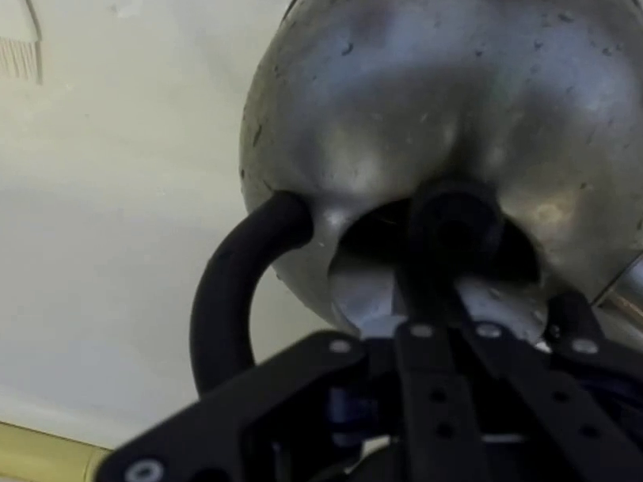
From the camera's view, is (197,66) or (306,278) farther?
(197,66)

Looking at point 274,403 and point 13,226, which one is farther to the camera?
point 13,226

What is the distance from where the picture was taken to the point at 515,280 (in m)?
0.18

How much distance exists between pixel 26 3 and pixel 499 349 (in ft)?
1.03

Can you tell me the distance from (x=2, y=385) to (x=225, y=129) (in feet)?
0.62

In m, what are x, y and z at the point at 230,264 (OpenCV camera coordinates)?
(-0.026, 0.007, 0.167)

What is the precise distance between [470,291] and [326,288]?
5.0cm

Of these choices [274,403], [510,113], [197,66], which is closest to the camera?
[274,403]

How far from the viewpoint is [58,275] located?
35.8cm

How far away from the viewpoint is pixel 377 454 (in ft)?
0.31

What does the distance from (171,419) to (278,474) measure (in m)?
0.02

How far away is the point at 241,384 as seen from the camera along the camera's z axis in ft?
0.35

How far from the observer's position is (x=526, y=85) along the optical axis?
169 millimetres

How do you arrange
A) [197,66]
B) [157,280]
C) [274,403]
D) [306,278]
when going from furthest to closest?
[157,280] → [197,66] → [306,278] → [274,403]

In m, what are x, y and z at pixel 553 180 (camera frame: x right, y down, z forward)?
(0.069, -0.018, 0.174)

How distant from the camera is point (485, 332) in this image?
12.7cm

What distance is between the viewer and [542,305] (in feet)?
0.60

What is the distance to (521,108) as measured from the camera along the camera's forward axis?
0.556 feet

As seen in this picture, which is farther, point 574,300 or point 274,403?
point 574,300

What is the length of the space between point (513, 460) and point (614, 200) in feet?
0.38

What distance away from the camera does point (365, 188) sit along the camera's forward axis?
179 millimetres

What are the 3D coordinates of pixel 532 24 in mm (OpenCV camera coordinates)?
(62, -64, 172)

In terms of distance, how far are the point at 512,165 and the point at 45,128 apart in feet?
1.02
